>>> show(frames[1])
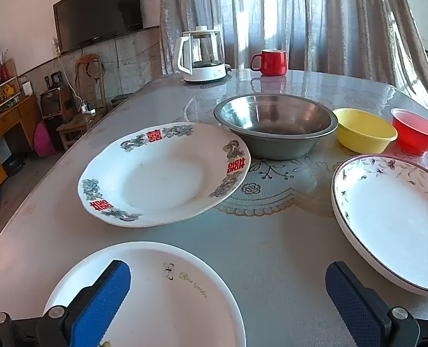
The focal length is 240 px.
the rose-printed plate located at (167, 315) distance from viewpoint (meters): 0.145
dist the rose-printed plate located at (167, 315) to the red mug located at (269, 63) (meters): 0.740
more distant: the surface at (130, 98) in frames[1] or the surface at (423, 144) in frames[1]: surface at (130, 98) in frames[1]
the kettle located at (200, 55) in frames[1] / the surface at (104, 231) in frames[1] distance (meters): 0.582
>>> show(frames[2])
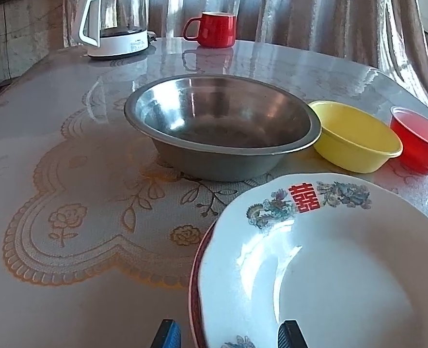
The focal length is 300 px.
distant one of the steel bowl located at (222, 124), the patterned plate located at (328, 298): steel bowl
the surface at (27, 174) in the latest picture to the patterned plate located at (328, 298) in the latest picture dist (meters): 0.285
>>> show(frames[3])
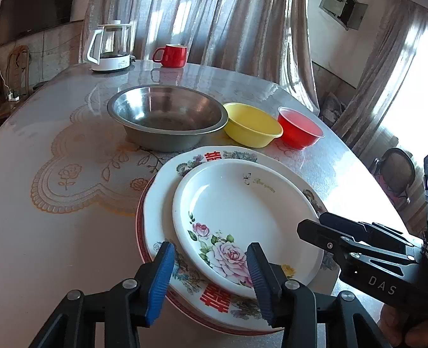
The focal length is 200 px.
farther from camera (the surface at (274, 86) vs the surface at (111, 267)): surface at (274, 86)
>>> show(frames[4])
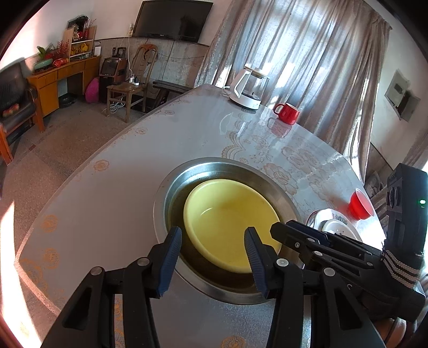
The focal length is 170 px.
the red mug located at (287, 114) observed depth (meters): 0.644
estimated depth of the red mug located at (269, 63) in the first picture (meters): 0.685
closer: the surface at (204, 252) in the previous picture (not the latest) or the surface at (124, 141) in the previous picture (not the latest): surface at (204, 252) in the previous picture (not the latest)
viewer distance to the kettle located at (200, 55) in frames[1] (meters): 0.634
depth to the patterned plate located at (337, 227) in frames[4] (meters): 0.239
